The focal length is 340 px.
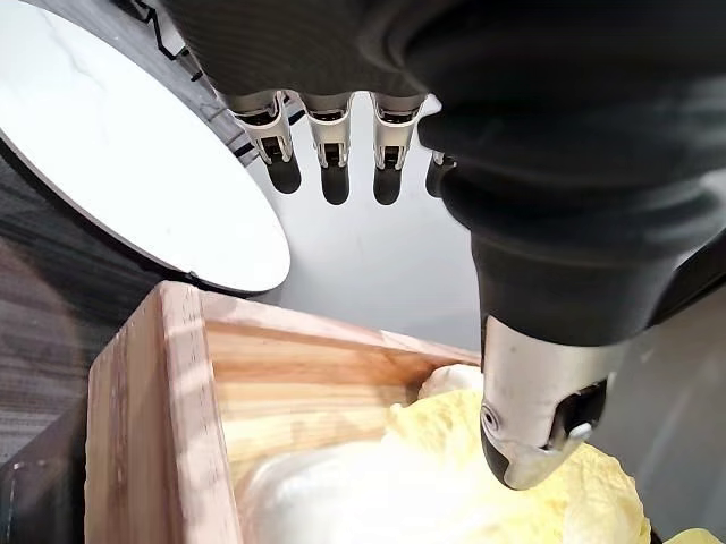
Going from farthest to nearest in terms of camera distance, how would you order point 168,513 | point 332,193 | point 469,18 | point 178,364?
point 332,193
point 178,364
point 168,513
point 469,18

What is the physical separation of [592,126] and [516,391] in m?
0.064

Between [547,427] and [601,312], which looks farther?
[547,427]

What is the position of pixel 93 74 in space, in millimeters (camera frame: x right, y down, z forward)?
(-555, -415, 679)

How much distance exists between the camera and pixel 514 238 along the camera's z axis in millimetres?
63

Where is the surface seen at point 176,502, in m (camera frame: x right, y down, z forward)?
(-0.049, 0.055, 0.087)

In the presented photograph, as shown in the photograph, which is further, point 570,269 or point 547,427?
point 547,427

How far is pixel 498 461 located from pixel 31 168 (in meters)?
0.613

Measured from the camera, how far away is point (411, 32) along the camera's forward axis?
5.7cm

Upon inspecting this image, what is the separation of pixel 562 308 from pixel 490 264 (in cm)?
1.6

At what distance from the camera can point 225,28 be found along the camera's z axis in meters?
0.070

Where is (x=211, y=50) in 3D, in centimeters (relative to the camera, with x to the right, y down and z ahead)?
(-3.6, -5.2, 7.7)

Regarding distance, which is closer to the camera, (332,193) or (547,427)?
(547,427)

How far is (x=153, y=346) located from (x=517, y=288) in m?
0.116

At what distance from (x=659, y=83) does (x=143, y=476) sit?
14.4cm

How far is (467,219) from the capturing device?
0.228ft

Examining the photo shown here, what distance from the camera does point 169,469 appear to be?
0.092 metres

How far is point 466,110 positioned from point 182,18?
0.196ft

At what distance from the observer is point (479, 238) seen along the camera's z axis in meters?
0.073

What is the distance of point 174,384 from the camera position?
4.13 inches

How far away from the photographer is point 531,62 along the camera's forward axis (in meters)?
0.048

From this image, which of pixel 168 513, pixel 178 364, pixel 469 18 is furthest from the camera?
pixel 178 364

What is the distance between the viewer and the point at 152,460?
0.324ft
